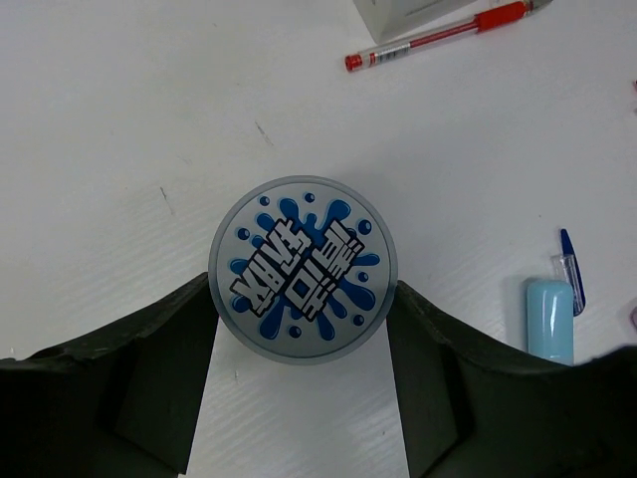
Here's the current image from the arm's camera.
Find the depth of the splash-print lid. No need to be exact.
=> 13 cm from the camera.
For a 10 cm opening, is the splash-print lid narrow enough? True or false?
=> true
